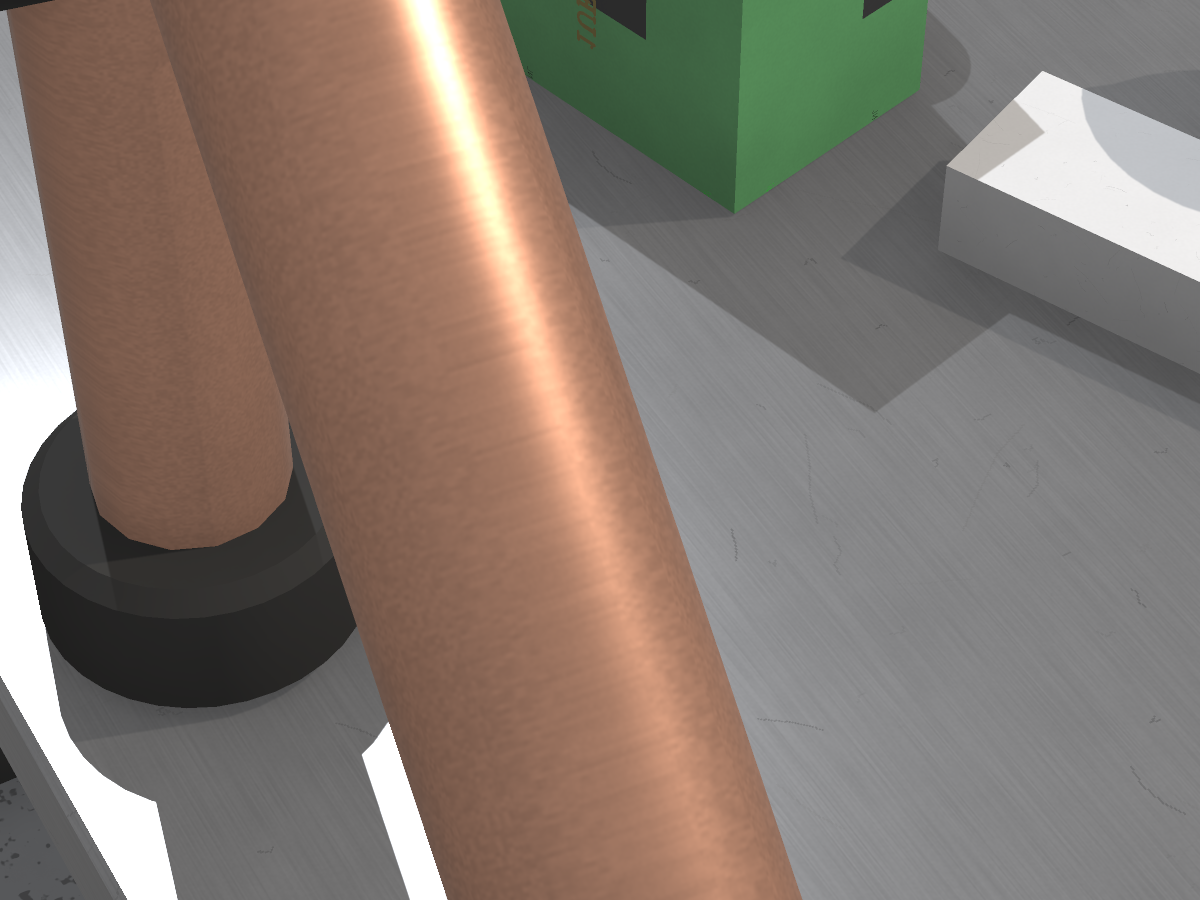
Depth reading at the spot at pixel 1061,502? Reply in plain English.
Around 25.7 inches.
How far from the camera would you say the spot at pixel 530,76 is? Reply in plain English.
Approximately 29.5 inches.
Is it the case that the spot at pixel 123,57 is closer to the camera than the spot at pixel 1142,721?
yes
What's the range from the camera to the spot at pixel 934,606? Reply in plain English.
Maybe 24.9 inches.
